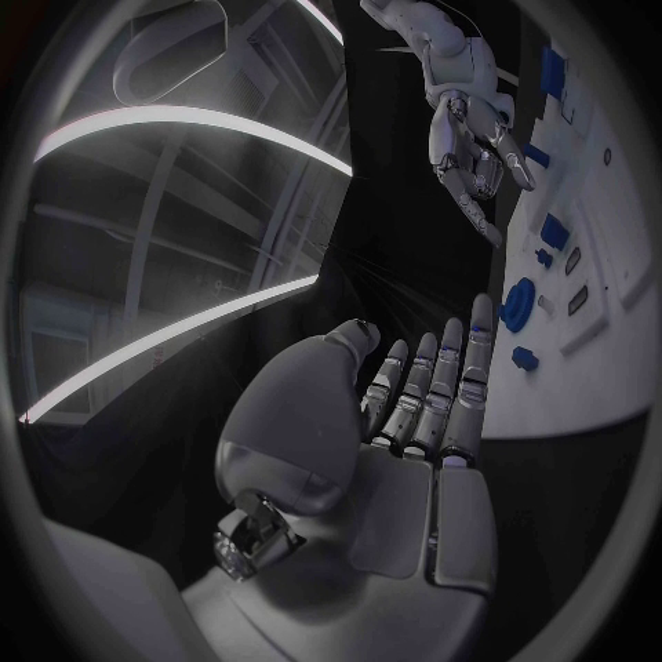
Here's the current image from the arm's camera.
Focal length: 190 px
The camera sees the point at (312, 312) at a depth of 1.3 meters.
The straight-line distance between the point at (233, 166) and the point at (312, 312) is 1.6 meters.
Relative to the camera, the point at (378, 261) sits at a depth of 1.2 meters.
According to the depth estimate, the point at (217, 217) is 1.6 meters from the camera.
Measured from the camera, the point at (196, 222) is 1.4 meters away.
